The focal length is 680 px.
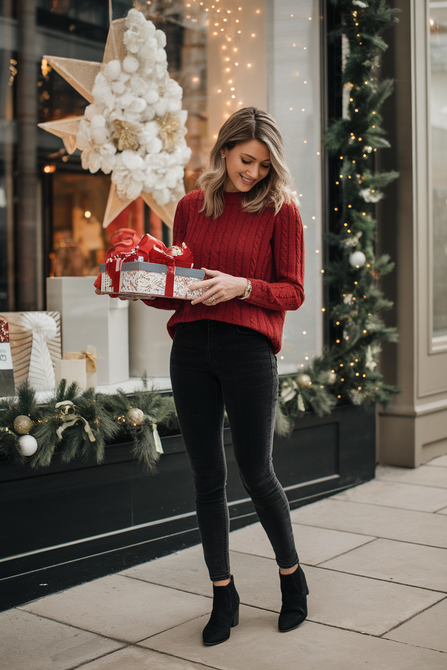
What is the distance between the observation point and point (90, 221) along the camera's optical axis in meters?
7.04

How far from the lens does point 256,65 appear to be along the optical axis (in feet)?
12.4

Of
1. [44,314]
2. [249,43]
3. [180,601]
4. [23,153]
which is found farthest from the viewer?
[23,153]

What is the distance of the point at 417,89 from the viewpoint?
166 inches

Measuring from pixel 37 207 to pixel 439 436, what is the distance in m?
4.54

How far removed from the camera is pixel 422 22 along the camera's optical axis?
4250 millimetres

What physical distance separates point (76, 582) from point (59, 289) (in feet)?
4.46

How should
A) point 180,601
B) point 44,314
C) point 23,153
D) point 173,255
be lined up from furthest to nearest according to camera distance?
point 23,153
point 44,314
point 180,601
point 173,255

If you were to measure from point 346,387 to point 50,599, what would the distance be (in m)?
2.06

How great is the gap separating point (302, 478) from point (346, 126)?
1985 mm

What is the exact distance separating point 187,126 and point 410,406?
220 cm

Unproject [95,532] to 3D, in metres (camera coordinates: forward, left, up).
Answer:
(2.67, 0.51, -0.78)

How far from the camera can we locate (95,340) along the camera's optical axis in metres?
3.24

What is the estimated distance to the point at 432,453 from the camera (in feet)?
14.8

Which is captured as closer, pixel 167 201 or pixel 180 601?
pixel 180 601

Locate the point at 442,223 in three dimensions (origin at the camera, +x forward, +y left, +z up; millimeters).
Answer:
(4793, -1553, 791)

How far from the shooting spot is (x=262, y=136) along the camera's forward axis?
6.66 feet

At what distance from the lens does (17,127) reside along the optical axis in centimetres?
650

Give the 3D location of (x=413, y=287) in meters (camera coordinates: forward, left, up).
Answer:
(4.24, -1.19, 0.30)

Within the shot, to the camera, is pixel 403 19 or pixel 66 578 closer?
pixel 66 578

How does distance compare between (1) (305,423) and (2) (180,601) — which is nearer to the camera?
(2) (180,601)

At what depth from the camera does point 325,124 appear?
3922 millimetres

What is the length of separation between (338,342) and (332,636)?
6.89ft
